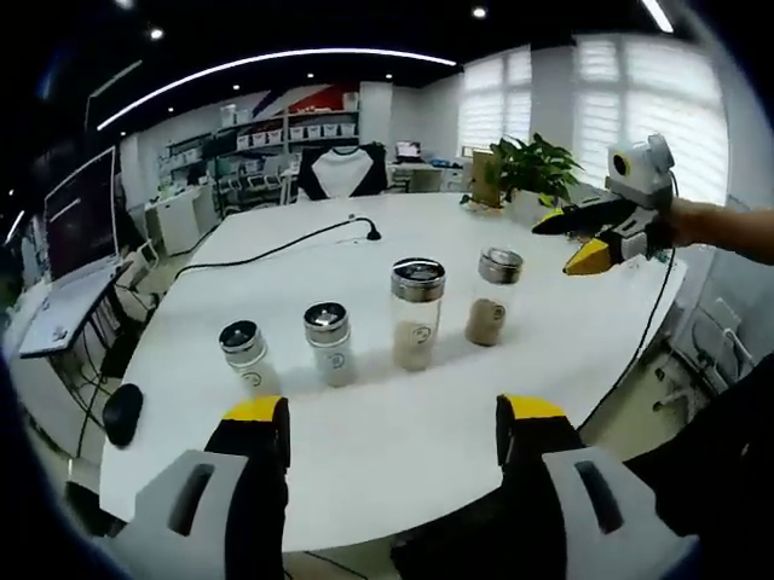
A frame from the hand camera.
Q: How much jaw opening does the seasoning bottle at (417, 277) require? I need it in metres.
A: 0.047
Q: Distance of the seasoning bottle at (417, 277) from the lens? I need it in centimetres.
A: 24.0
